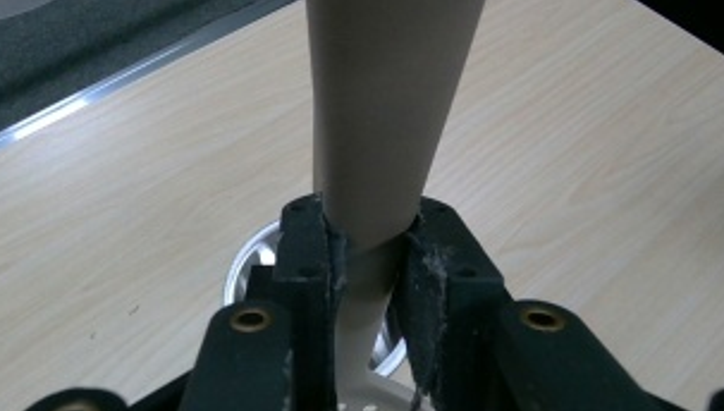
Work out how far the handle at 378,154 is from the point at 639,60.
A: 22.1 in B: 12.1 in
A
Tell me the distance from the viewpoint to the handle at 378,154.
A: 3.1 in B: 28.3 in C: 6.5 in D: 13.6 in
A
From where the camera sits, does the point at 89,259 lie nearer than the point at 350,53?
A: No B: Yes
A
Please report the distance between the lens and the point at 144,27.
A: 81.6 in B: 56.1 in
B
